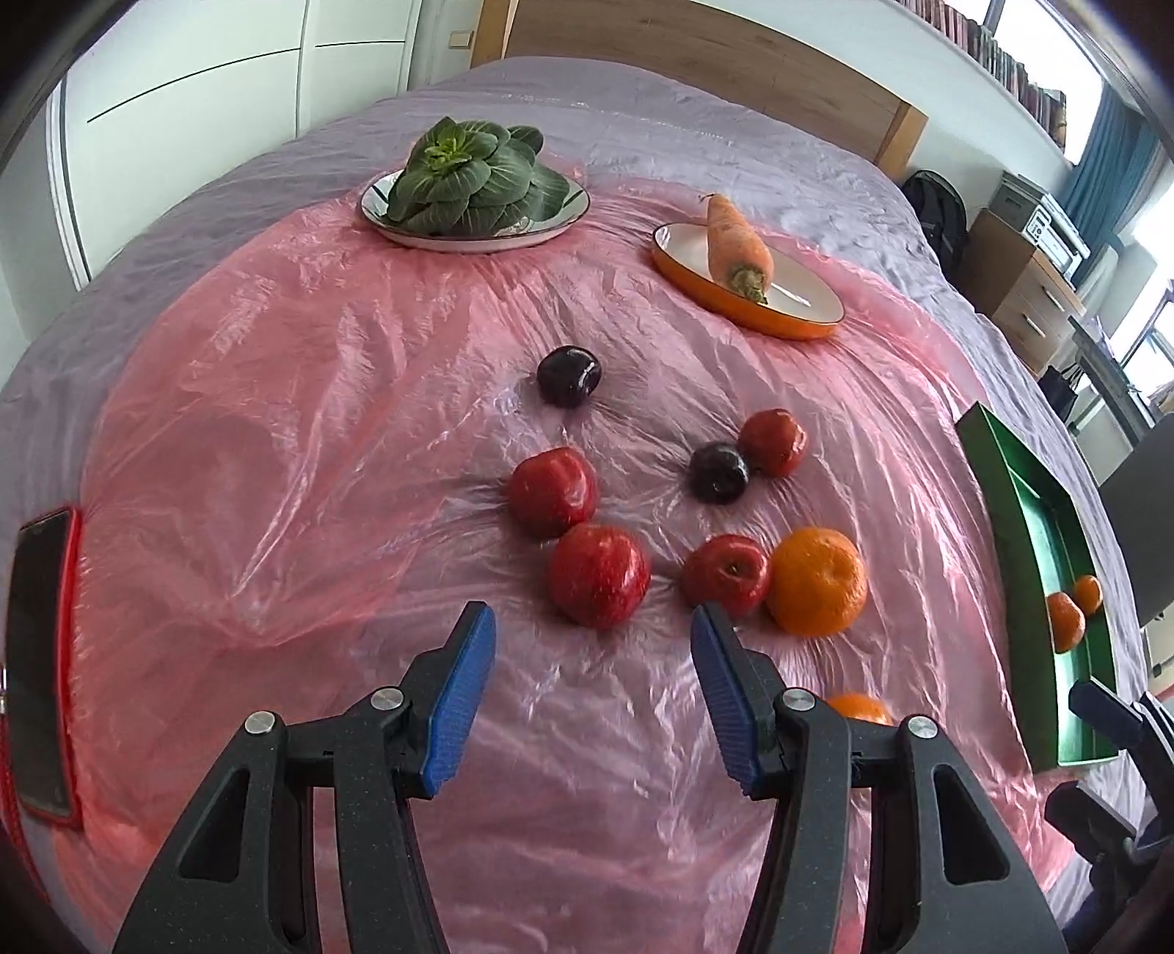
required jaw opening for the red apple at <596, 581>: 0.032 meters
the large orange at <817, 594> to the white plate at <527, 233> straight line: 0.281 meters
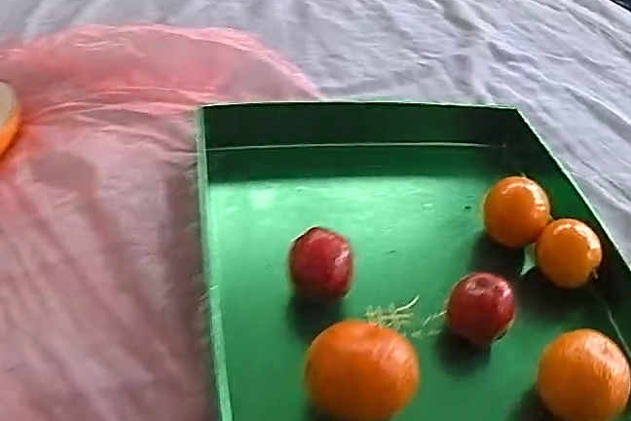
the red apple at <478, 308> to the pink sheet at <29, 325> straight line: 0.213 meters
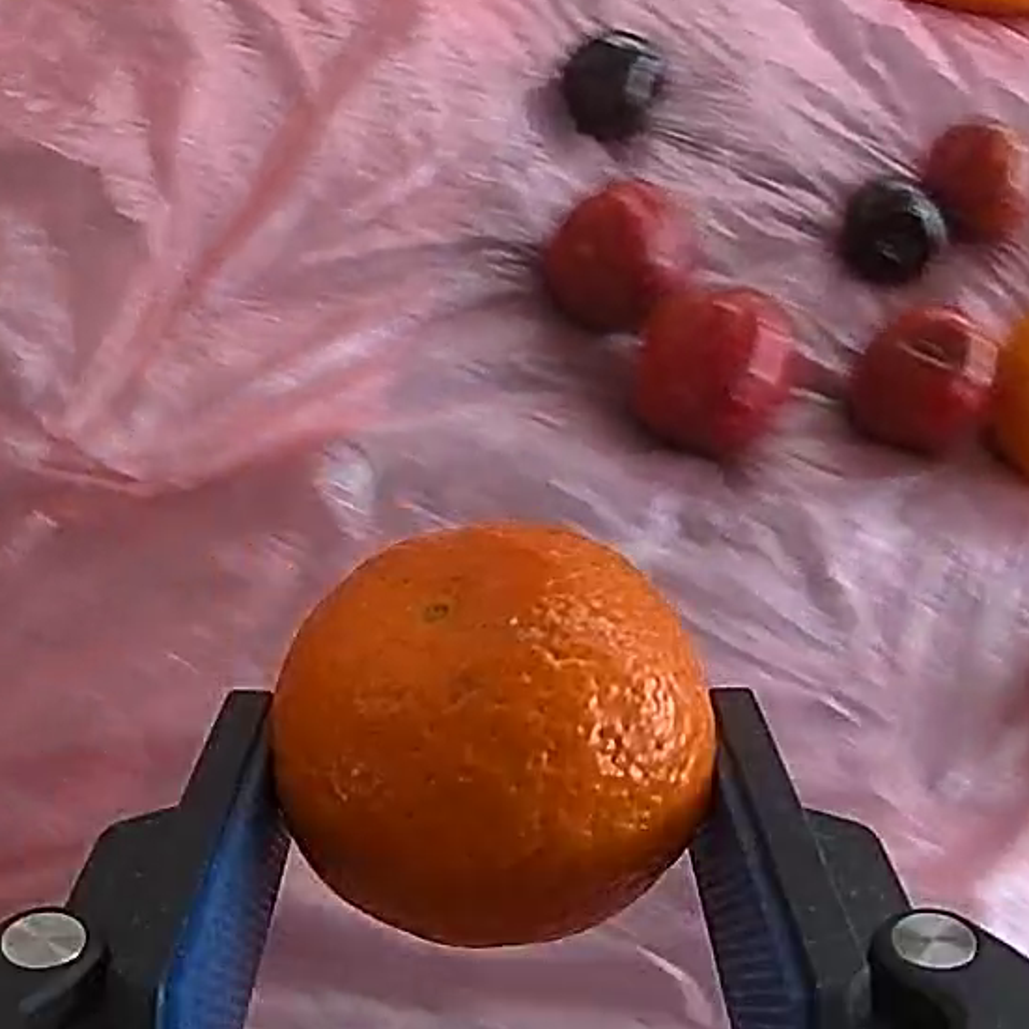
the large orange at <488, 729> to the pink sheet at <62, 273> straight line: 0.163 meters
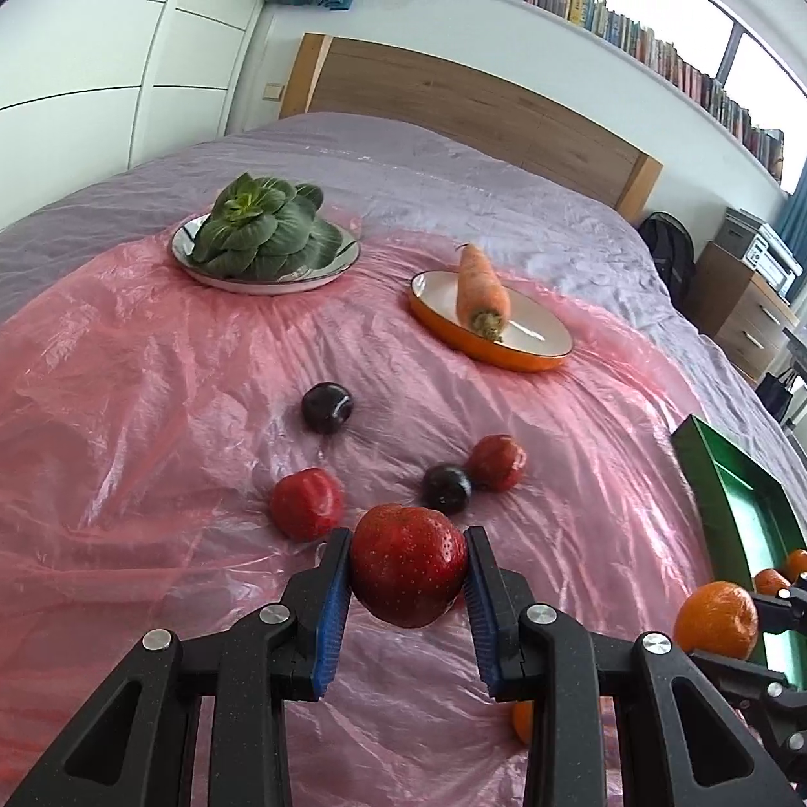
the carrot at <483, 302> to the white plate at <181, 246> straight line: 0.286 meters
